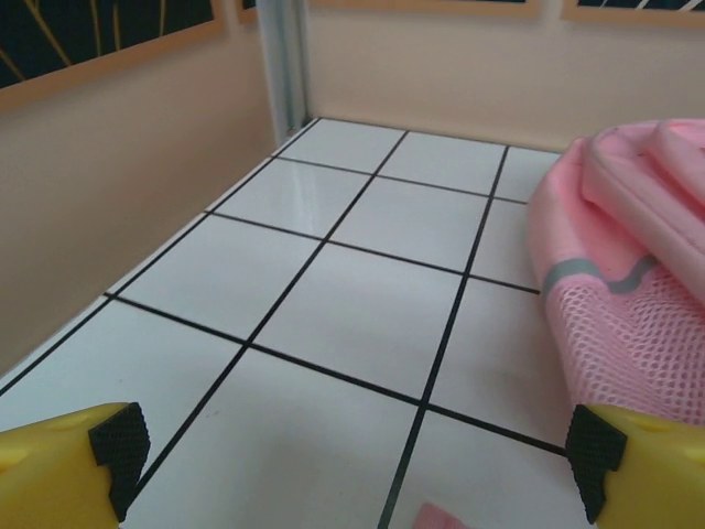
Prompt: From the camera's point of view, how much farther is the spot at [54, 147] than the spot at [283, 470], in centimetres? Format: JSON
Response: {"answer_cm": 8.2}

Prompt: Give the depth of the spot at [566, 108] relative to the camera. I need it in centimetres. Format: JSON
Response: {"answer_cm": 40.4}

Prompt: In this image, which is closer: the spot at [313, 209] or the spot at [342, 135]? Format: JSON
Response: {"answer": "spot at [313, 209]"}

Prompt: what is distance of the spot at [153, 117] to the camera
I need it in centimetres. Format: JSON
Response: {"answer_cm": 33.2}

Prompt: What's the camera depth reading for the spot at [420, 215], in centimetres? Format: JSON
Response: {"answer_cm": 33.0}

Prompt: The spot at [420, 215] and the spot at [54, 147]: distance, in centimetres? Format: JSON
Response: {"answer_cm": 24.7}

